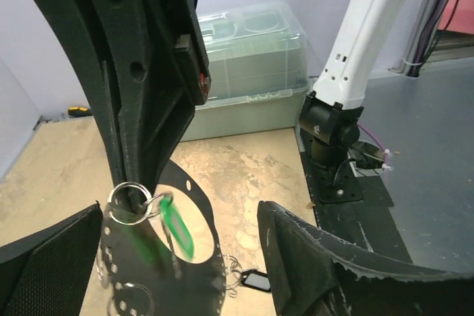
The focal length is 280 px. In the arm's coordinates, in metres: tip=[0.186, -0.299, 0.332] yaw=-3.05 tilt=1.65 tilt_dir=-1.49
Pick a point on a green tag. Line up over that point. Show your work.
Green tag: at (174, 222)
Spot straight below the gripper: below the image
Offset right in the image: about -0.013 m
Offset up in the image: about 0.010 m
Image right, in the arm's axes = (cos(yaw), sin(yaw)) = (cos(-3.05), sin(-3.05)) = (-0.996, -0.091)
Image up, in the arm's axes = (-sin(yaw), cos(yaw)) = (0.091, -0.996)
Move = offset right * image right + offset up * image up = -0.013 * (-0.996, -0.091) + 0.010 * (0.091, -0.996) = (0.014, -0.009) m
New position = tip + move = (0.186, -0.299) + (0.014, -0.009) = (0.200, -0.308) m
Distance to move = sqrt(0.014^2 + (-0.009)^2) = 0.017 m
Lined up to begin with (within 0.02 m)? 0.017 < 0.02, so yes
